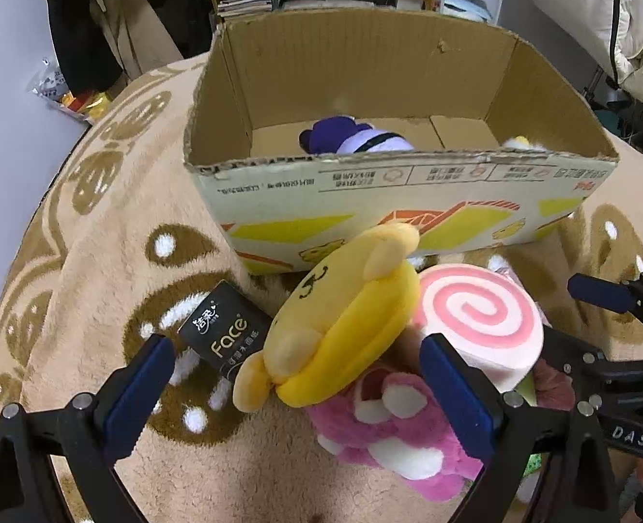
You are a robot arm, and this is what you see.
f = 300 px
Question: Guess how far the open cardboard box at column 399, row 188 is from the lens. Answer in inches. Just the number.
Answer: 4.6

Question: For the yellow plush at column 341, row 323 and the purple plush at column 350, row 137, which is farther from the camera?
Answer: purple plush

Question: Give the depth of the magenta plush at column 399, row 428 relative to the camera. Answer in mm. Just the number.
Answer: 120

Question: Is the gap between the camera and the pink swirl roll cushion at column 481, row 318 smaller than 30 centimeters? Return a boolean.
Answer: True

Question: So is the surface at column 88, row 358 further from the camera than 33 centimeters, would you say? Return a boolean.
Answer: False

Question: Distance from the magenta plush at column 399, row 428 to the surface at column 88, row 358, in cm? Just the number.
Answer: 22.5

